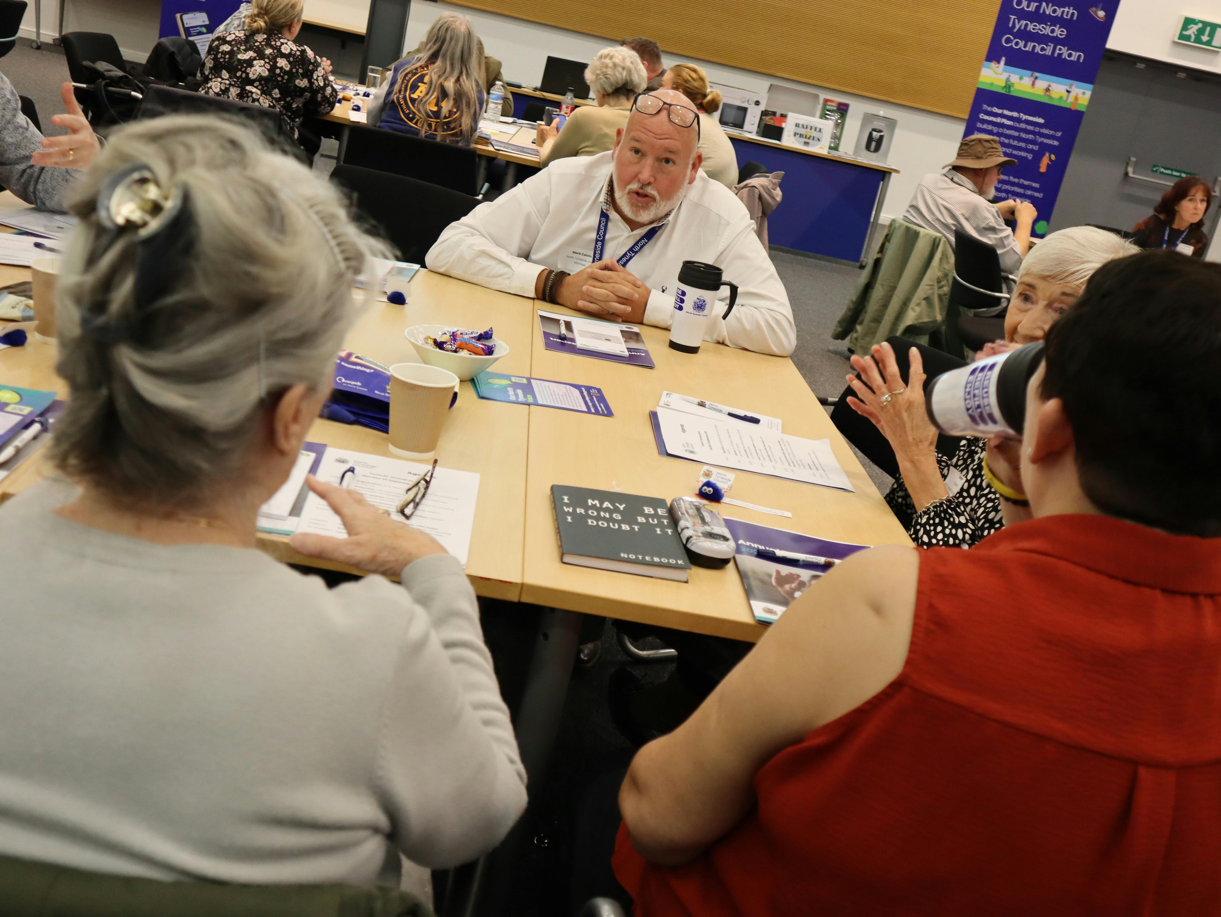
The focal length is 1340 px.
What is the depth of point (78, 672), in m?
0.96
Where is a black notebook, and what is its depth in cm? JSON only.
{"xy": [618, 532], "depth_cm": 152.6}
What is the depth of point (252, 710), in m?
0.98
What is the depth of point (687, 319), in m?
2.28
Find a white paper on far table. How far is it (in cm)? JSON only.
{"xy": [750, 449], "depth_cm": 188.6}
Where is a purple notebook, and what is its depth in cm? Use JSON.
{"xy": [779, 572], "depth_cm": 155.2}
